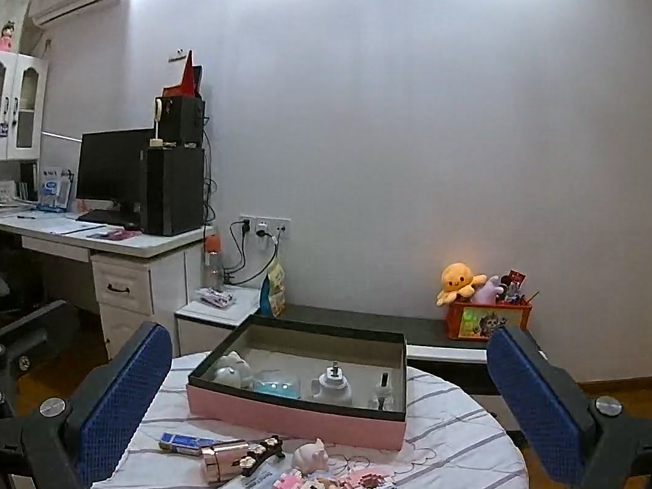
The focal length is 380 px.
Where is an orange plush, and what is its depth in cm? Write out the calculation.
Location: (458, 282)
Edge pixels: (436, 303), (470, 270)
Size in the image = √((470 - 436)² + (303 - 270)²) = 47 px
Real size ≈ 18.3 cm
Distance from the camera = focal length · real size / size in the image = 380 · 18.3 / 47 = 148.0 cm
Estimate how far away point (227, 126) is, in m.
1.652
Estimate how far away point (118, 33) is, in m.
1.736
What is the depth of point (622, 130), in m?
1.303
